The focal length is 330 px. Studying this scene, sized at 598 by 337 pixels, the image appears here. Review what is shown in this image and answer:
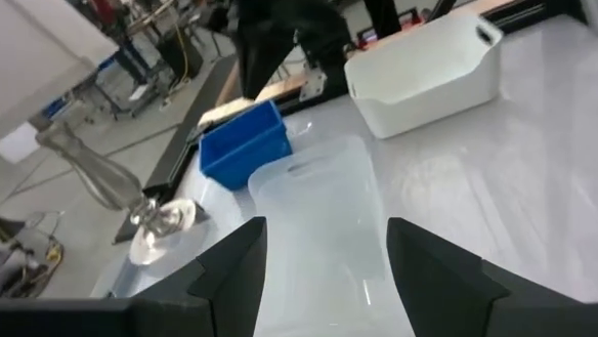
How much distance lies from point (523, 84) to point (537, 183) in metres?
0.180

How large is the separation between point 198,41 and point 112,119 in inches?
63.25

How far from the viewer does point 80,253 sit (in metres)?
2.513

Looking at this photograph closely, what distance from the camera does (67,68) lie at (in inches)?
12.45

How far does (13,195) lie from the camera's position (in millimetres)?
4055

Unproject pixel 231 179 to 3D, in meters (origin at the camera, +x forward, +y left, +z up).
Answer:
(0.558, 0.113, -0.019)

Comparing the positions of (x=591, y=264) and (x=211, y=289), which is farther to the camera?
(x=591, y=264)

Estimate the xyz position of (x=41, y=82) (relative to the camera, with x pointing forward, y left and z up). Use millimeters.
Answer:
(305, 239, 80)

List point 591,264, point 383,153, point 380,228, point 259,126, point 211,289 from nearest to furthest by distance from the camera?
point 211,289, point 591,264, point 380,228, point 383,153, point 259,126

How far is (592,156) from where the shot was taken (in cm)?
33.7

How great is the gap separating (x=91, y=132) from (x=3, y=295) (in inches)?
103.32

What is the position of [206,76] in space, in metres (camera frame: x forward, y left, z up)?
(4.031, 1.128, 1.117)

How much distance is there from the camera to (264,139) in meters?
0.533

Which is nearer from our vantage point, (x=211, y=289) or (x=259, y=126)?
(x=211, y=289)

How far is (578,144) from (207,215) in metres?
0.511

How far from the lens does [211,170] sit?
0.539 metres

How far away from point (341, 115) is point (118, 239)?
94.09 inches

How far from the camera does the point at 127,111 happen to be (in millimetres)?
4465

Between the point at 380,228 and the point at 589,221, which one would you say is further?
the point at 380,228

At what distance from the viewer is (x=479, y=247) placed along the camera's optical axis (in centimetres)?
32.4

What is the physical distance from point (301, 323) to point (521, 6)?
23.62 inches

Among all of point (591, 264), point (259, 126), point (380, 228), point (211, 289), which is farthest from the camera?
point (259, 126)

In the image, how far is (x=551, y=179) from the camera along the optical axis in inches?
13.34
